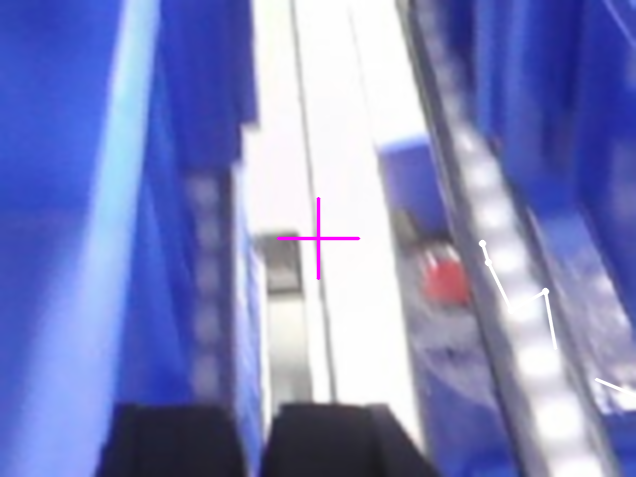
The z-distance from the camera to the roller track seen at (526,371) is 515 mm.
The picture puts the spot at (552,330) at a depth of 533 mm.
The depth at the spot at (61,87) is 517 mm.
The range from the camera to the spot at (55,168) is 544 mm.
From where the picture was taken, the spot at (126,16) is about 445 mm away.
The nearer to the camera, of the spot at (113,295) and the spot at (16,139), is the spot at (113,295).
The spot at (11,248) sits 537 mm from the camera.
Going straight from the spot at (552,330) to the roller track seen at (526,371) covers 30 mm.
